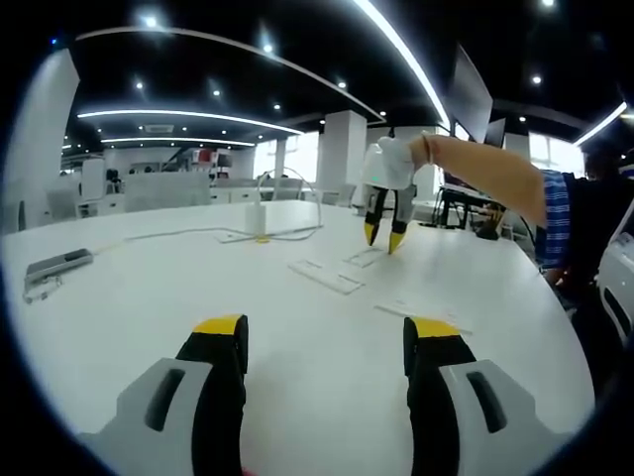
proximity winner the spot at [357, 272] vs the spot at [301, 83] = spot at [357, 272]
depth reading for the spot at [292, 83] (feet) = 10.3
estimated depth of the spot at [467, 190] (feet) = 2.5
the spot at [307, 83] vs the spot at [263, 263] nearer camera = spot at [263, 263]
depth of the spot at [339, 120] (feet) = 13.8
